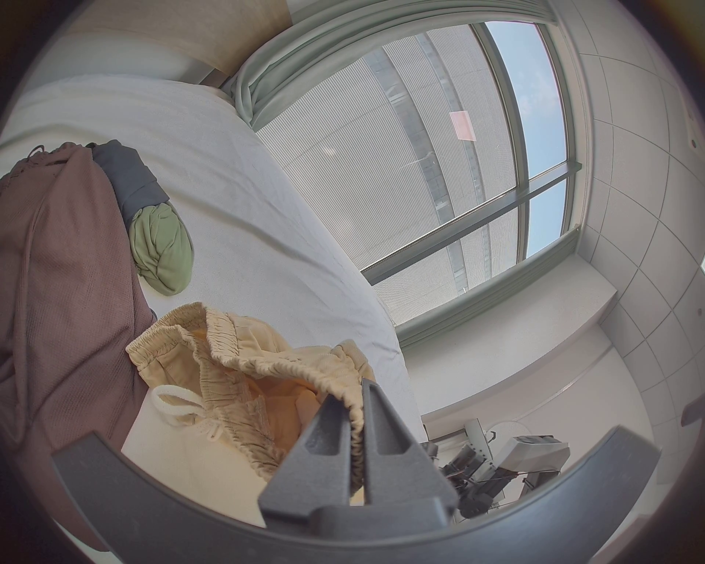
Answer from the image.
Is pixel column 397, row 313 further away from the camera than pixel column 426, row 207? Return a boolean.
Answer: True
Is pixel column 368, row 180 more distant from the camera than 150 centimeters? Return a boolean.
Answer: False
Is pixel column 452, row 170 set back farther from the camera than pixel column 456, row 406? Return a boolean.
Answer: False
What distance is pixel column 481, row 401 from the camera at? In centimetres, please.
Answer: 183 centimeters from the camera.
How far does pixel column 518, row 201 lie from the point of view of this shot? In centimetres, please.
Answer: Roughly 121 centimeters.
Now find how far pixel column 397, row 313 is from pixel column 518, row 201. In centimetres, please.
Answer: About 154 centimeters apart.
